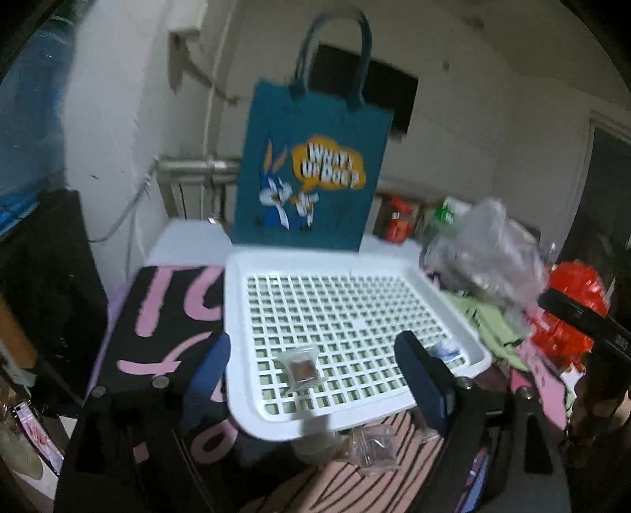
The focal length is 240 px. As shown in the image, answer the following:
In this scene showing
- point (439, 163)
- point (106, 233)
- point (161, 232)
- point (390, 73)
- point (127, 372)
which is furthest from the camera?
point (439, 163)

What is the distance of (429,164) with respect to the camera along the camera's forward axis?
5.561ft

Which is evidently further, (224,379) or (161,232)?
(161,232)

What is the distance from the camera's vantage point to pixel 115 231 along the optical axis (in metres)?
0.32

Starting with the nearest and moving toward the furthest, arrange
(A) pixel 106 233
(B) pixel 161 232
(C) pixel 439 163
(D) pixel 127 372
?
(D) pixel 127 372 → (A) pixel 106 233 → (B) pixel 161 232 → (C) pixel 439 163

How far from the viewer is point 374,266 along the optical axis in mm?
407

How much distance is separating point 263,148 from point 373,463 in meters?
0.43

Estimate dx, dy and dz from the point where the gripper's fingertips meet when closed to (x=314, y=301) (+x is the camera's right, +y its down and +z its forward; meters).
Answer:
(0.002, 0.011, 0.187)

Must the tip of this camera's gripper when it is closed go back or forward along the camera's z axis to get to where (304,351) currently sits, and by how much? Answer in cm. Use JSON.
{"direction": "forward", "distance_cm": 8.6}

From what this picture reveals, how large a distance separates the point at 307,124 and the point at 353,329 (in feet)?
1.10

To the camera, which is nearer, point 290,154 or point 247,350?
point 247,350

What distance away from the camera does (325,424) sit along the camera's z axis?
15.5cm

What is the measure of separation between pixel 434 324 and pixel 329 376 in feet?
0.63

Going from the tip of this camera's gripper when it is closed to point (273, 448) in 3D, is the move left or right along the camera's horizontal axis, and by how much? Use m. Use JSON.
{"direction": "left", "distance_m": 0.032}

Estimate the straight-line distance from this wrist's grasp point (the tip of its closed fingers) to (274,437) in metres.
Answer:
0.09

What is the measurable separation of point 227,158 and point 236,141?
1.07 meters

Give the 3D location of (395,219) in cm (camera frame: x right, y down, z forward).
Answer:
(19.6, -11.0, 54.2)

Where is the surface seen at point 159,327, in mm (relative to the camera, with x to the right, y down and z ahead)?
(-176, 69, 231)

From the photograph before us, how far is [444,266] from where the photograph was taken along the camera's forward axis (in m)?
0.46

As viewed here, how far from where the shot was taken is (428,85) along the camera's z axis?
4.271 ft

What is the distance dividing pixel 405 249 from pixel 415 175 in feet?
4.84

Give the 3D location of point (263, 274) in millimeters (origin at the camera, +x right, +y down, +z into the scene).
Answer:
(-70, 12, 342)

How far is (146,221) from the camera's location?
1.186 feet

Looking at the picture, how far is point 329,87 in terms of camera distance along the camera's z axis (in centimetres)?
118.9

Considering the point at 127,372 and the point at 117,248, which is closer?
the point at 127,372

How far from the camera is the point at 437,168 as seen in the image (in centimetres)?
173.1

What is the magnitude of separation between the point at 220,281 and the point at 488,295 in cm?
49.9
